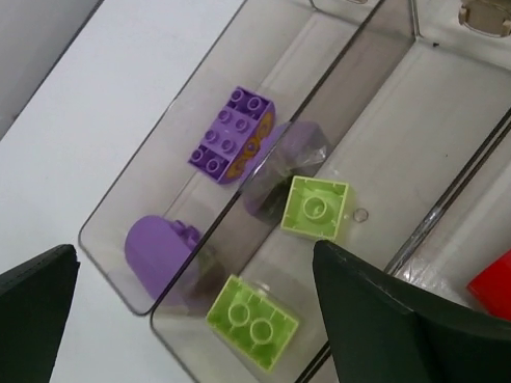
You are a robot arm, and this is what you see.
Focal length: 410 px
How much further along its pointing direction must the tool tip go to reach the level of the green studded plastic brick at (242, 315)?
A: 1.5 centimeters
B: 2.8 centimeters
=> A: 1.5 centimeters
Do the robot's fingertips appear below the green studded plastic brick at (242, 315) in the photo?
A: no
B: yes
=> A: no
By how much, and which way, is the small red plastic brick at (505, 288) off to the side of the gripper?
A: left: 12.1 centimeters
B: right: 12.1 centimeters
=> B: right: 12.1 centimeters
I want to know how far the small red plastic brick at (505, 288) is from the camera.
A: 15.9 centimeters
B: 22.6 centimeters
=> A: 15.9 centimeters
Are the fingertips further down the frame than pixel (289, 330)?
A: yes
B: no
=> B: no
